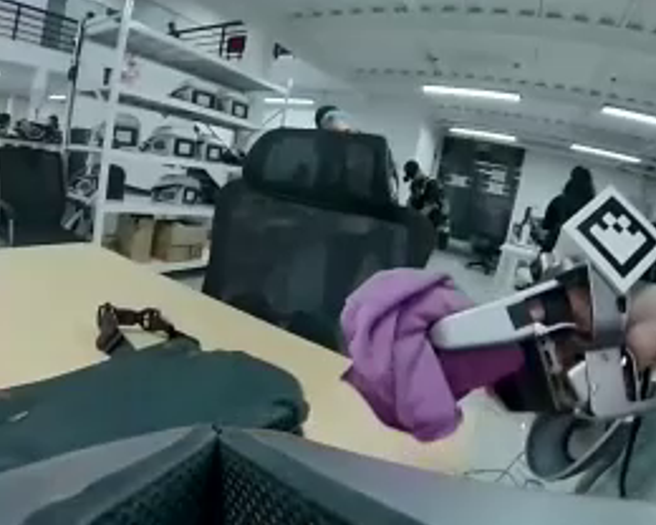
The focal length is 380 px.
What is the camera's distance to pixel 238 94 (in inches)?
127.79

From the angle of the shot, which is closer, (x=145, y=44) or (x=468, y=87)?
(x=145, y=44)

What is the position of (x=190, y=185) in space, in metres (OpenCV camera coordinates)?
(-1.157, -0.670, 3.073)

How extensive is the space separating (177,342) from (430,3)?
416.8 cm

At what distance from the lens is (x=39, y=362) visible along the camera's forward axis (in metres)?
0.383

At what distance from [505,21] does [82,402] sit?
4.502 meters

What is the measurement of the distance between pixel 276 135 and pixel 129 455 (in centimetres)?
87.3

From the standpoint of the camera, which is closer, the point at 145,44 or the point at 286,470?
the point at 286,470

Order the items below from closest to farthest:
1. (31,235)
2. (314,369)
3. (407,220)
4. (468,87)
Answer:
(314,369)
(407,220)
(31,235)
(468,87)

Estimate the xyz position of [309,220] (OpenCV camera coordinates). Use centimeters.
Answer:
(-4.0, -9.2, 85.0)

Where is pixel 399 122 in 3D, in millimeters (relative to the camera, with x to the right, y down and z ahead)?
(1040, -1901, 5209)

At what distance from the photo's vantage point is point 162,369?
399mm

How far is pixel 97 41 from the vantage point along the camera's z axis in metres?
2.188

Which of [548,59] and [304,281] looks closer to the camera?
[304,281]

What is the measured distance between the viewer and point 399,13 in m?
3.716

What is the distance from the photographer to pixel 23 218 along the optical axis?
1.857 m

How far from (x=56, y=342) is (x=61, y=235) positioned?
2.084 metres

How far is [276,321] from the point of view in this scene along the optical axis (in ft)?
2.803

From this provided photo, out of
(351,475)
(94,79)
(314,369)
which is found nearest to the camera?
(351,475)

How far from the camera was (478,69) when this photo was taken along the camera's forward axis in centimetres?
479.5

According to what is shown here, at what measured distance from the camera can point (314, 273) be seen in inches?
32.96

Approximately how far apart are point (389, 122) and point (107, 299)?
5.185 meters

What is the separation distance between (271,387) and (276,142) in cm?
63.9
